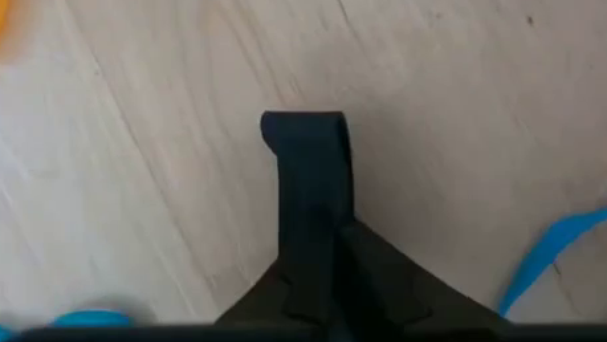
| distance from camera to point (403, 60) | 9.3 cm |
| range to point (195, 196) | 10.4 cm |
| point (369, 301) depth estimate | 7.6 cm |
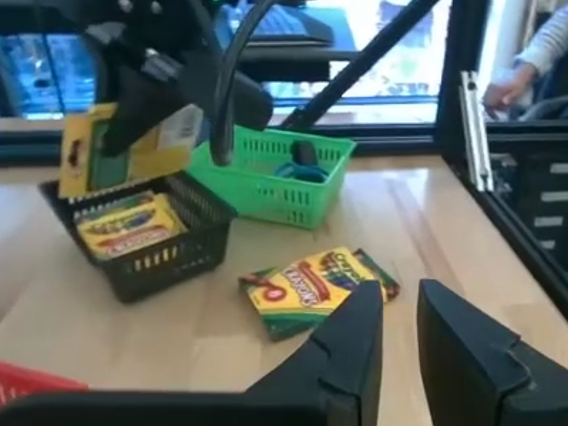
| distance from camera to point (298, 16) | 105.2 cm |
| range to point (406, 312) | 34.7 cm |
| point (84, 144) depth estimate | 33.8 cm |
